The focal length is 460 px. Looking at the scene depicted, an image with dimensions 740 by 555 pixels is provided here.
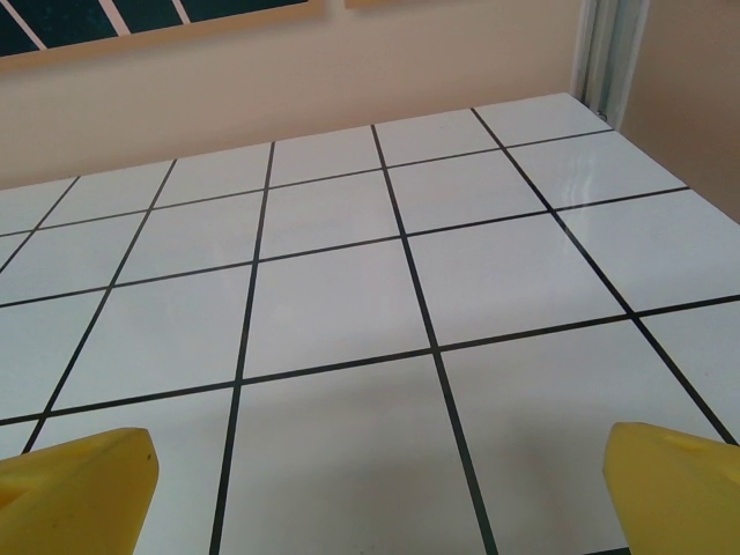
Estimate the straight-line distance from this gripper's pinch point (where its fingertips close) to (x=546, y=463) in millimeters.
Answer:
113

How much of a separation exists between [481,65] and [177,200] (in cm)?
31.6

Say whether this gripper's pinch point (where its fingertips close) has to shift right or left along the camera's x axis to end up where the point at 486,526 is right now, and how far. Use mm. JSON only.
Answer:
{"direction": "right", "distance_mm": 40}

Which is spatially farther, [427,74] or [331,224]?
[427,74]

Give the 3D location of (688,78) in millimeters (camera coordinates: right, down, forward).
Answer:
(255, -164, 362)

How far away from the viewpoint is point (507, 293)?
0.250 metres

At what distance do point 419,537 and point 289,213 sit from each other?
0.245m

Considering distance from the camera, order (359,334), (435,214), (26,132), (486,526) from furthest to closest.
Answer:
(26,132)
(435,214)
(359,334)
(486,526)

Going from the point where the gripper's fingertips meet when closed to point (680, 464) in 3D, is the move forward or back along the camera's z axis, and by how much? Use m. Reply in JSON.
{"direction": "back", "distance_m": 0.021}

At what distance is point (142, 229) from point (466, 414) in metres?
0.289

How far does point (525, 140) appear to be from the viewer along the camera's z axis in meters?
0.384

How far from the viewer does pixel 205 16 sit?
395mm

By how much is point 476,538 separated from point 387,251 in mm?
175

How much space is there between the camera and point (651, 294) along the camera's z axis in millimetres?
235

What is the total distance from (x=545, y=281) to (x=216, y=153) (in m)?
0.344

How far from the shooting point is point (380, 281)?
10.71 inches

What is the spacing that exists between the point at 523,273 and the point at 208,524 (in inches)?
7.83

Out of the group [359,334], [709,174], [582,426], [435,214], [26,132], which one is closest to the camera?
[582,426]

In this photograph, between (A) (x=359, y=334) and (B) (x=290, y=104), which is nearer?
(A) (x=359, y=334)

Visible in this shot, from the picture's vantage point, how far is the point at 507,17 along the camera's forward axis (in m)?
0.425

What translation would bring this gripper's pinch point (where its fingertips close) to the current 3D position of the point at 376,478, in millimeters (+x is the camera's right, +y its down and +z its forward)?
(1, 44, 88)

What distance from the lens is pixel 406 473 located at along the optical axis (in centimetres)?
18.2

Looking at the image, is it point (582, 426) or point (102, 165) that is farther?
point (102, 165)

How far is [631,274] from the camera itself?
24.8 cm

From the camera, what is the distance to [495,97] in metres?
0.470

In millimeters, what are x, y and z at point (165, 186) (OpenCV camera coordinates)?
(-184, -86, 409)

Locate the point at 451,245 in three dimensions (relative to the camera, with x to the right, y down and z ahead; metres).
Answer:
(0.052, -0.023, 0.289)
